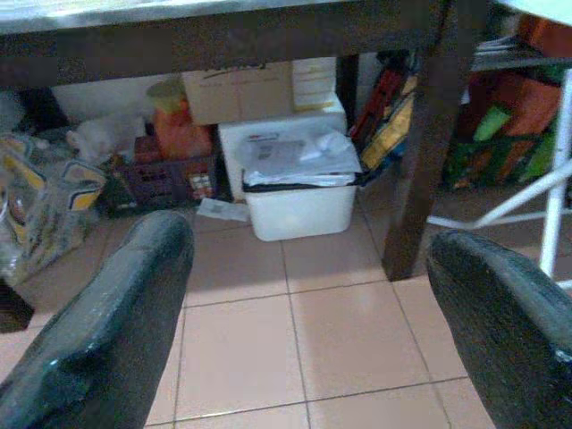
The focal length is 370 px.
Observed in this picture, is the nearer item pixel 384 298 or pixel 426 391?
pixel 426 391

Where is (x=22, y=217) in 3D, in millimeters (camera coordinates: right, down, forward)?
(-716, 13, 975)

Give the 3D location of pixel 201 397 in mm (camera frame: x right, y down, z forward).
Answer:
(-187, 399, 781)

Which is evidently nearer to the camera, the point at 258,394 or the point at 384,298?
the point at 258,394

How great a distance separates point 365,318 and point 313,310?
131 millimetres

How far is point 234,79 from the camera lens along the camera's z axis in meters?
0.976

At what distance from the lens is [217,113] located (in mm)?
1031

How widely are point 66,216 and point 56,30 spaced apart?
0.670 metres

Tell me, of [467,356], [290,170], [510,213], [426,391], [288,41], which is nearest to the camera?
[467,356]

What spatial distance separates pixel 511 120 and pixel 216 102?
804 millimetres

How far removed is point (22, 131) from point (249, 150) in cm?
64.9

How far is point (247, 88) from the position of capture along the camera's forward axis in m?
0.996

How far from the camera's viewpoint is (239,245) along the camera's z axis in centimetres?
108.1

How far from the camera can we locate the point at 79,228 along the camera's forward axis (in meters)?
1.071

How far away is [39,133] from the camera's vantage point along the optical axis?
42.11 inches

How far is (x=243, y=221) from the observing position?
1.157 meters

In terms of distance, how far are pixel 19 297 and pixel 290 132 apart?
810mm

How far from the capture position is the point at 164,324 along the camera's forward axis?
0.259 feet

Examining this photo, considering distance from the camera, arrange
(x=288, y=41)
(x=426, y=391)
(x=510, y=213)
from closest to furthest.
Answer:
(x=288, y=41), (x=426, y=391), (x=510, y=213)

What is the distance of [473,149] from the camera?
1.025 m

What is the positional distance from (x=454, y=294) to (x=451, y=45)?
0.585 metres

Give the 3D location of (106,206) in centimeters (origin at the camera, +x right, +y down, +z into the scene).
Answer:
(-58.6, -2.2, 116.9)
